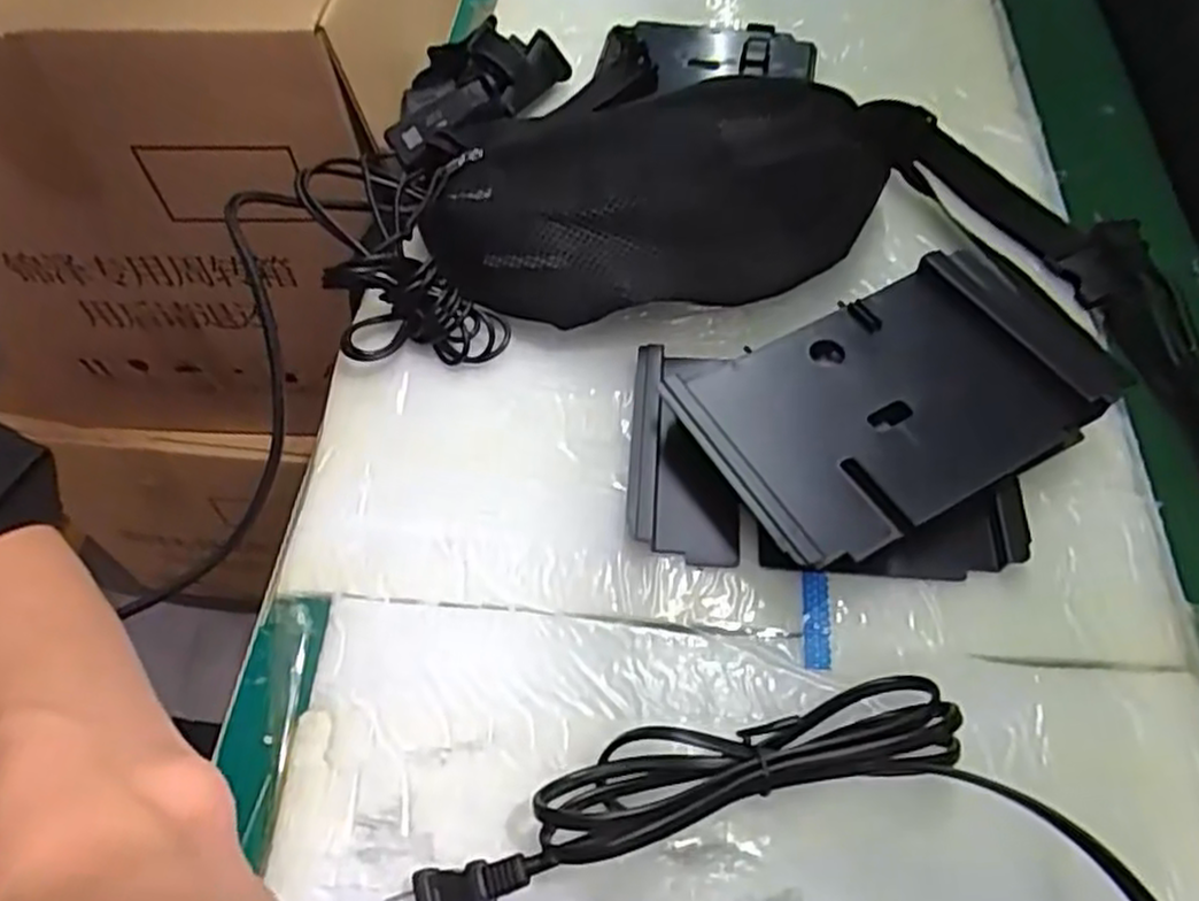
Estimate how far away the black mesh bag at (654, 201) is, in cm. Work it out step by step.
Edge pixels: (431, 257), (886, 156)
True span ≈ 26.2 cm
Span in the image = √((886 - 431)² + (257 - 156)²) = 466 px
Focal length ≈ 820 px
Distance from the camera = focal length · true span / span in the image = 820 · 26.2 / 466 = 46.1 cm
